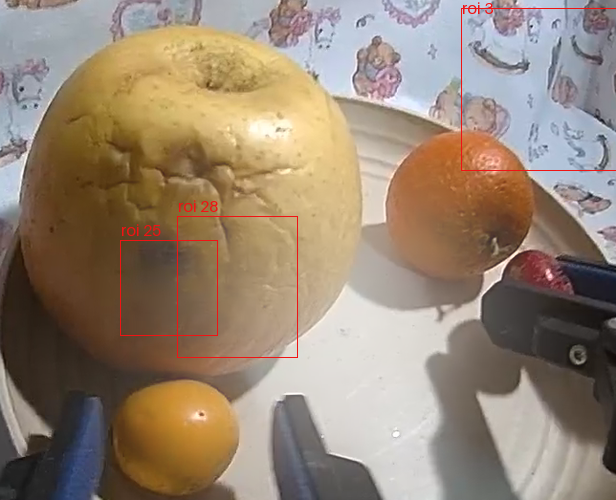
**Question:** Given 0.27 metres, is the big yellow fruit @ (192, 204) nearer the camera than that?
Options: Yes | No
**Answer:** Yes

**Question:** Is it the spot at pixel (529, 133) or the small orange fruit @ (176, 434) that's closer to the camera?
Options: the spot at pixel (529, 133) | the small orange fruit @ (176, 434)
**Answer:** the small orange fruit @ (176, 434)

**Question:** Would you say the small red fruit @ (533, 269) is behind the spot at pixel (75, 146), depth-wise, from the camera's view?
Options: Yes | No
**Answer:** Yes

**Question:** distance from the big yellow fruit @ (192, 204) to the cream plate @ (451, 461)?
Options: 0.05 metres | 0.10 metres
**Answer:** 0.10 metres

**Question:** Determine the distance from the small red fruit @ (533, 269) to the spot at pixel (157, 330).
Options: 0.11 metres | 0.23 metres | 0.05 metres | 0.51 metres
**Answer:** 0.11 metres

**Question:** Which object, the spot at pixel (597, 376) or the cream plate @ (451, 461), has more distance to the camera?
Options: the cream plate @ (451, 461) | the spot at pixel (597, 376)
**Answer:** the cream plate @ (451, 461)

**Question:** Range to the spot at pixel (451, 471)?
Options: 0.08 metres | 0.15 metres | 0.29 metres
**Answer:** 0.15 metres

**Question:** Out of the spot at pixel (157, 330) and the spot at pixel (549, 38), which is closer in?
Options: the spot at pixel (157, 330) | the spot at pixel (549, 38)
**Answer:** the spot at pixel (157, 330)

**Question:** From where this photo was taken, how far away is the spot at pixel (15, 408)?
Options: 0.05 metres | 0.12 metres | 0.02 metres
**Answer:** 0.12 metres

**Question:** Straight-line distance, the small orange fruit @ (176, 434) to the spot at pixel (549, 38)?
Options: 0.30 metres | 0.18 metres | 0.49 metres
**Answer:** 0.30 metres

